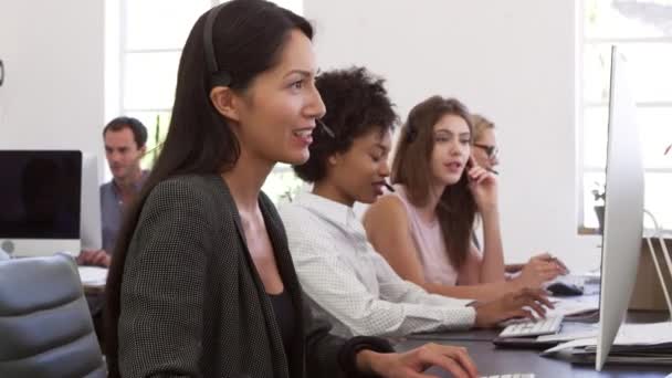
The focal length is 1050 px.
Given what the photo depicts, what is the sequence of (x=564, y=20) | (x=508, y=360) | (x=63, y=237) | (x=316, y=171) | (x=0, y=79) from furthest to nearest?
1. (x=0, y=79)
2. (x=564, y=20)
3. (x=63, y=237)
4. (x=316, y=171)
5. (x=508, y=360)

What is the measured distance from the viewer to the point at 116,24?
6.56 m

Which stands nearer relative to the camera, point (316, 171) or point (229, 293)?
point (229, 293)

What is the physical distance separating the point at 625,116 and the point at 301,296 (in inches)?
22.2

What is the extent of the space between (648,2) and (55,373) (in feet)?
15.0

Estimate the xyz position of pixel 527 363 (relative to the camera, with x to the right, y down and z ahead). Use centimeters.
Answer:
(32, 29, 174)

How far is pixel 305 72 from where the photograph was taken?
62.6 inches

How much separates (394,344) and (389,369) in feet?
1.42

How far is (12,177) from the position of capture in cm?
438

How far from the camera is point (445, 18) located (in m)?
5.64

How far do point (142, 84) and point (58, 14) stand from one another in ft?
2.16

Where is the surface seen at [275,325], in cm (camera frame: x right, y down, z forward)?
(-8, 19, 147)

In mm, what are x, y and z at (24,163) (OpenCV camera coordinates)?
(-1299, -108, 4395)

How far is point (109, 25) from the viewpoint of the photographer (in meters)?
6.48

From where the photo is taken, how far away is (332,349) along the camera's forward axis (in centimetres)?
170

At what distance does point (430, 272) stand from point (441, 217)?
0.70 feet

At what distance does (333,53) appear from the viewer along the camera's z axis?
19.2ft

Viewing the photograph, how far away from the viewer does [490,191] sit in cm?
368

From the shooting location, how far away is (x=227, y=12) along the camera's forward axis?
154 centimetres

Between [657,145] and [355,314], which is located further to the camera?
[657,145]

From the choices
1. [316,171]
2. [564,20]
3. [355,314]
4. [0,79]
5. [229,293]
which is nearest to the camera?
[229,293]

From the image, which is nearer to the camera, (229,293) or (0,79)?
(229,293)

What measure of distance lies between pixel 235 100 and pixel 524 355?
700mm
